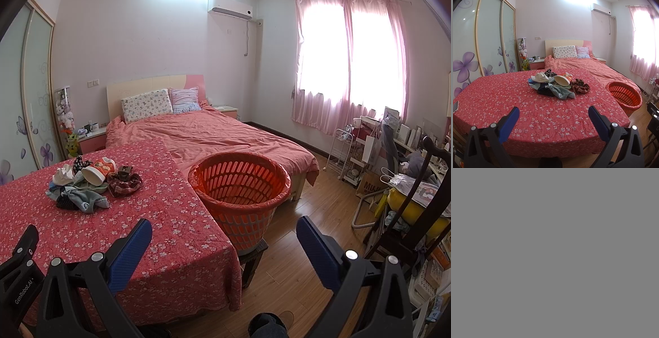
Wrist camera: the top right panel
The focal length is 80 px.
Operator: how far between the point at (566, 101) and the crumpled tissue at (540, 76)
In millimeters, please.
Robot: 197 mm
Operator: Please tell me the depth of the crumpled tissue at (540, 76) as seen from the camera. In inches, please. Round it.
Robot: 17 in
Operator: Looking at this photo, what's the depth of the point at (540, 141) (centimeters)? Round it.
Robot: 18 cm
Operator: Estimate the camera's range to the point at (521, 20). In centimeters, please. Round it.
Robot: 173 cm
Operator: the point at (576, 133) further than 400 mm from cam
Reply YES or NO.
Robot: NO
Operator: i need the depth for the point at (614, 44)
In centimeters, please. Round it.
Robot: 228 cm
